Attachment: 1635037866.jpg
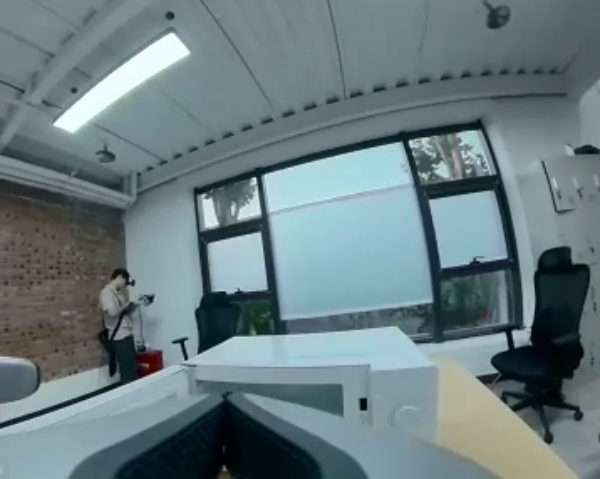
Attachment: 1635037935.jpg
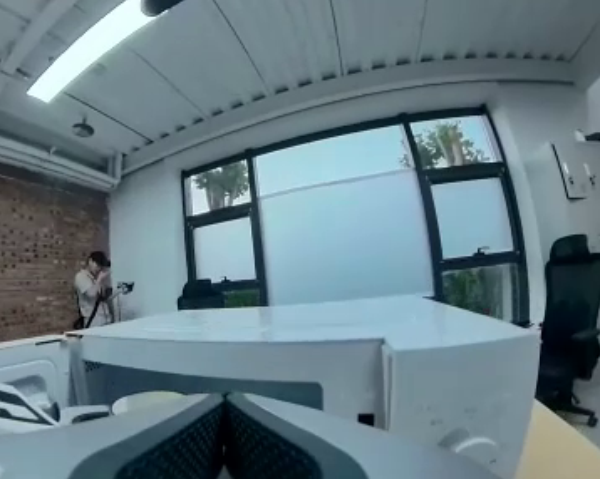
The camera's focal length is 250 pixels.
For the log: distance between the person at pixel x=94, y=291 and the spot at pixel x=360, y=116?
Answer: About 309 cm
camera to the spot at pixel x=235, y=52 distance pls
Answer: About 181 cm
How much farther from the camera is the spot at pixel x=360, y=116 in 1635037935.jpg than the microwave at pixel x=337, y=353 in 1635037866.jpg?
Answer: 207 cm
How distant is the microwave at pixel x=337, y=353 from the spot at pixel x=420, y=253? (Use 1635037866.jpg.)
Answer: About 237 cm
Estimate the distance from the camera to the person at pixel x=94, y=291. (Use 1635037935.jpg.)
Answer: About 181 cm
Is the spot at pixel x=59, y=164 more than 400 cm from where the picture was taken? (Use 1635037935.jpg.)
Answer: No
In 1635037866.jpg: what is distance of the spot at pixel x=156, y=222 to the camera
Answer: About 300 cm
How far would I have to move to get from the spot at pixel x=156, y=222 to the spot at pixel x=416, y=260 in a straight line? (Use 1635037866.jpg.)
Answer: About 309 cm
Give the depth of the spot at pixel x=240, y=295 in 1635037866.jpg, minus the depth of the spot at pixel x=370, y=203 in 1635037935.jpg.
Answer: 38 cm
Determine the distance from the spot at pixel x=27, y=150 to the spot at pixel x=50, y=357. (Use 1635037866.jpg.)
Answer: About 229 cm
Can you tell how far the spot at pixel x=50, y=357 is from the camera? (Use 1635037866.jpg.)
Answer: About 162 cm
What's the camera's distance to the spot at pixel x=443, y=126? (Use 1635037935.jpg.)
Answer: About 242 cm
